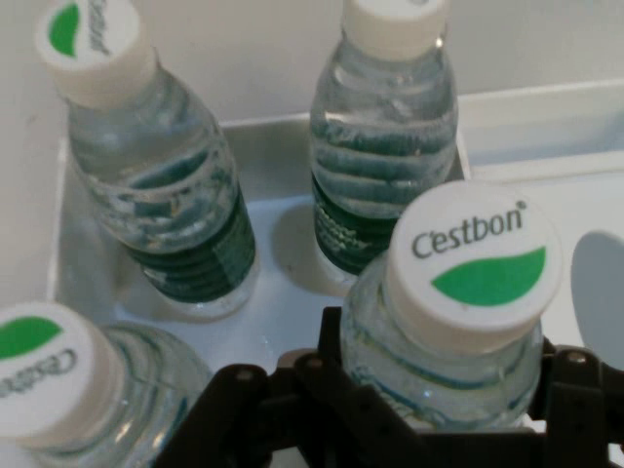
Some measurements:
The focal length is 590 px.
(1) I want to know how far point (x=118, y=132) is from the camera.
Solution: 196 mm
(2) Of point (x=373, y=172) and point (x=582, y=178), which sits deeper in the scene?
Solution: point (x=582, y=178)
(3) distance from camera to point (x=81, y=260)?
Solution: 299 mm
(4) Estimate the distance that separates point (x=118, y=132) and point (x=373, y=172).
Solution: 95 mm
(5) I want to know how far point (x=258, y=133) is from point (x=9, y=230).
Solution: 183 mm
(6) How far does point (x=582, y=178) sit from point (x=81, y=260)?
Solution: 246 mm
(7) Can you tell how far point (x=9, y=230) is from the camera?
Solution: 374 mm
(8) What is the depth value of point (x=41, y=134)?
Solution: 406 mm
